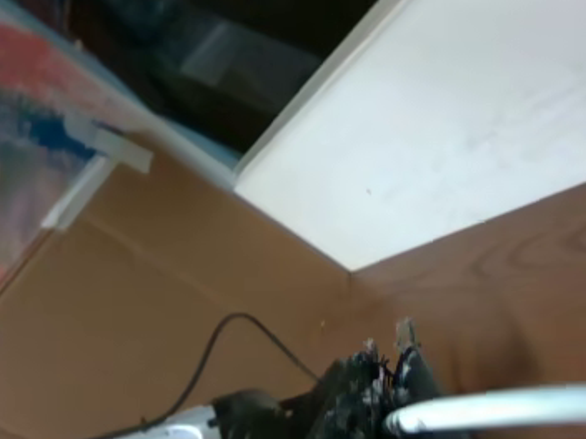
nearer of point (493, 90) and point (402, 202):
point (493, 90)
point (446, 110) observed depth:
29.0 inches
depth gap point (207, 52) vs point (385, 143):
19.0 inches
